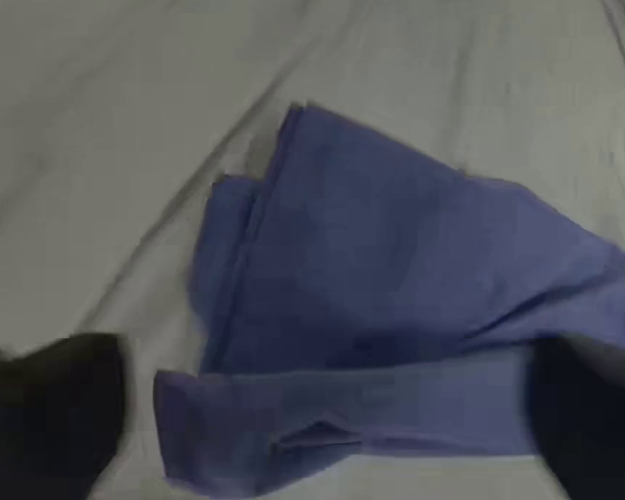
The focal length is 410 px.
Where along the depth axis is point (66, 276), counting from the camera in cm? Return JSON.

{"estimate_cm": 14.3}

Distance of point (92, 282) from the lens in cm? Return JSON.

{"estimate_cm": 14.7}

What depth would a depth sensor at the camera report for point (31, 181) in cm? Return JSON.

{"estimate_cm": 14.2}

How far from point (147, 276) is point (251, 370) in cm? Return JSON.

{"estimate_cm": 5.6}

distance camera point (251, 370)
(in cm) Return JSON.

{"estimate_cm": 16.7}

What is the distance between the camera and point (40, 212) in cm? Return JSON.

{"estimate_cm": 14.2}

